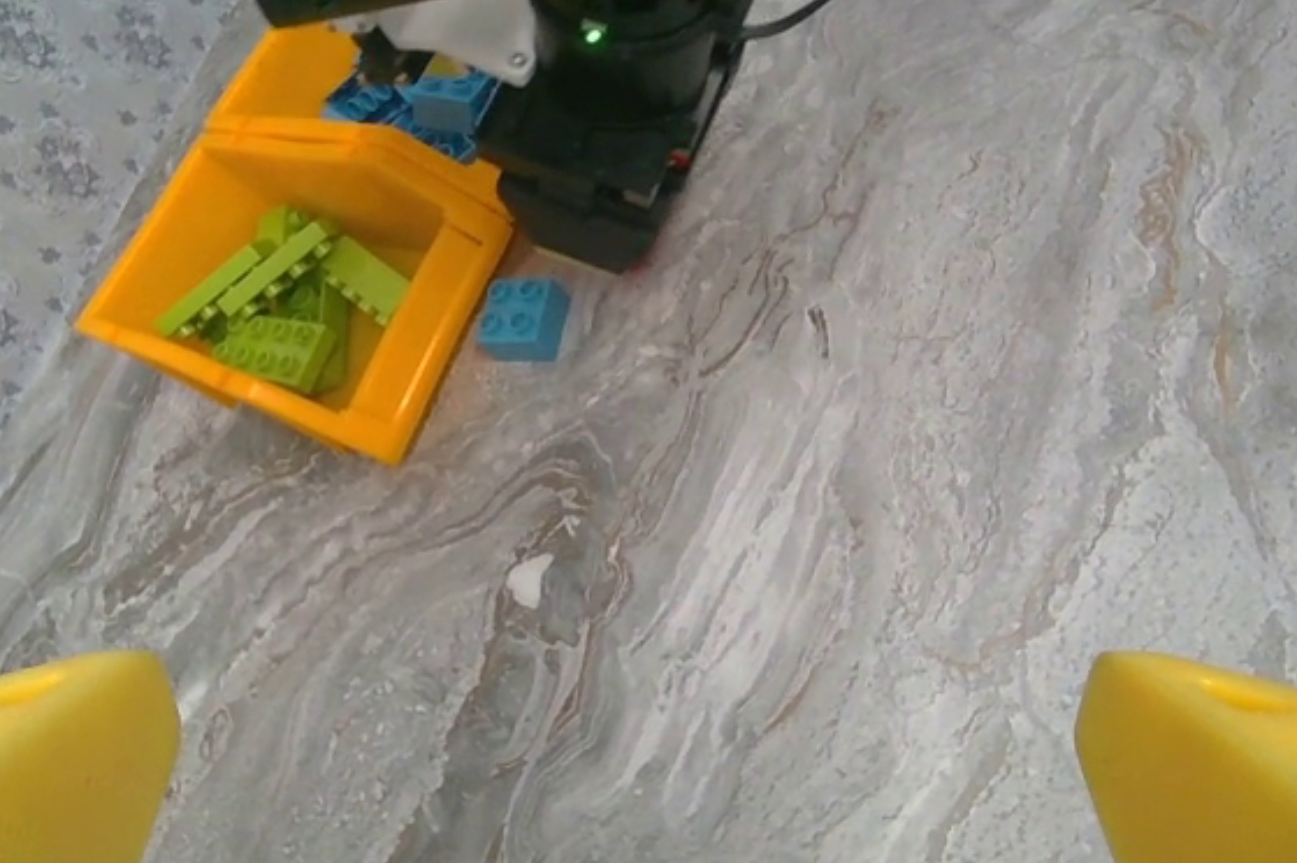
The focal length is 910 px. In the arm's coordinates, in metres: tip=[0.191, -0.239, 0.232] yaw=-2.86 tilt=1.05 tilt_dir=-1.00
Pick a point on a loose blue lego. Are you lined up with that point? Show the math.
Loose blue lego: pixel (525, 318)
Where the gripper would land, going straight down: (956, 833)
Error right in the picture: about -0.135 m
Error up in the picture: about 0.197 m
Picture right, in the arm's axes = (cos(yaw), sin(yaw)) = (cos(-2.86), sin(-2.86)) = (-0.961, -0.278)
Picture up, in the arm's axes = (-sin(yaw), cos(yaw)) = (0.278, -0.961)
Move = error right * picture right + error up * picture up = -0.135 * (-0.961, -0.278) + 0.197 * (0.278, -0.961) = (0.185, -0.152) m
Goal = tip + move = (0.191, -0.239) + (0.185, -0.152) = (0.376, -0.391) m
Distance to move = sqrt(0.185^2 + (-0.152)^2) = 0.239 m
Lined up (within 0.02 m)? 0.239 >= 0.02, so no
